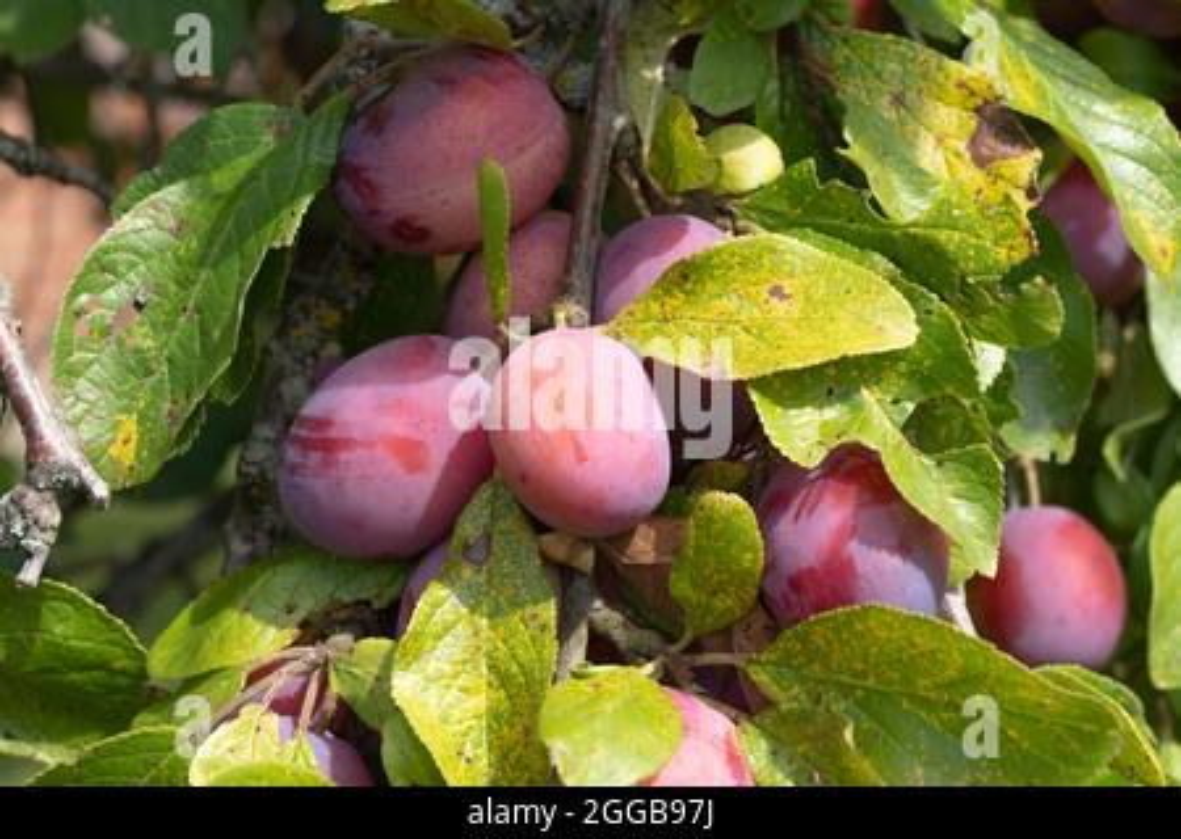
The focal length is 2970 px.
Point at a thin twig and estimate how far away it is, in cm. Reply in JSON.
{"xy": [573, 622], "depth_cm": 56.7}
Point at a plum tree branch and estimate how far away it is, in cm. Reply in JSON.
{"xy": [287, 399], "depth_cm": 66.0}
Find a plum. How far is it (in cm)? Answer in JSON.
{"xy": [673, 384], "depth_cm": 56.7}
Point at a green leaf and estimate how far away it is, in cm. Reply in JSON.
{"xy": [177, 297], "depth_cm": 59.7}
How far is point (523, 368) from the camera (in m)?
0.547
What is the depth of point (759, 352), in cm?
55.2
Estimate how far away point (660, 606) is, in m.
0.574
